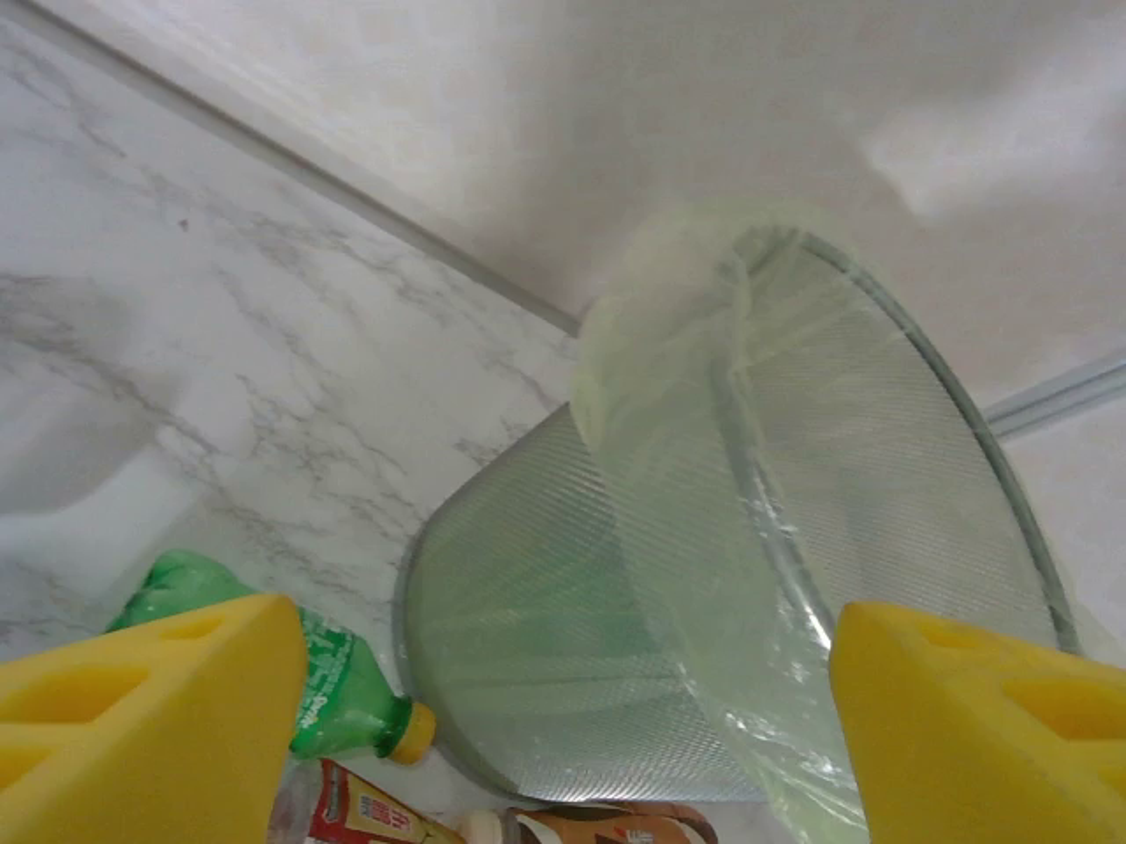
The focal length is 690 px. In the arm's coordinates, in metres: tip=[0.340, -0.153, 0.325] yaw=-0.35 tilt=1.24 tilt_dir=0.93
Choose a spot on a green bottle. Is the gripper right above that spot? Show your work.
Green bottle: at (335, 677)
Going straight down, the gripper lands at: (96, 808)
Gap right in the picture ~ 0.068 m
Gap up in the picture ~ 0.055 m
Picture right, in the arm's axes = (cos(yaw), sin(yaw)) = (cos(-0.35), sin(-0.35)) = (0.939, -0.343)
Picture up, in the arm's axes = (-sin(yaw), cos(yaw)) = (0.343, 0.939)
Move = gap right * picture right + gap up * picture up = 0.068 * (0.939, -0.343) + 0.055 * (0.343, 0.939) = (0.083, 0.028) m
Target = tip + move = (0.340, -0.153) + (0.083, 0.028) = (0.423, -0.125) m
Length of the move = sqrt(0.083**2 + 0.028**2) = 0.088 m
Lined up (within 0.02 m)? 0.088 >= 0.02, so no
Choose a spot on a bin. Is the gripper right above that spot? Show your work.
Bin: at (739, 528)
Going straight down, the gripper lands at: (96, 808)
Gap right in the picture ~ 0.103 m
Gap up in the picture ~ 0.065 m
Picture right, in the arm's axes = (cos(yaw), sin(yaw)) = (cos(-0.35), sin(-0.35)) = (0.939, -0.343)
Picture up, in the arm's axes = (-sin(yaw), cos(yaw)) = (0.343, 0.939)
Move = gap right * picture right + gap up * picture up = 0.103 * (0.939, -0.343) + 0.065 * (0.343, 0.939) = (0.119, 0.026) m
Target = tip + move = (0.340, -0.153) + (0.119, 0.026) = (0.459, -0.127) m
Length of the move = sqrt(0.119**2 + 0.026**2) = 0.122 m
Lined up (within 0.02 m)? 0.122 >= 0.02, so no
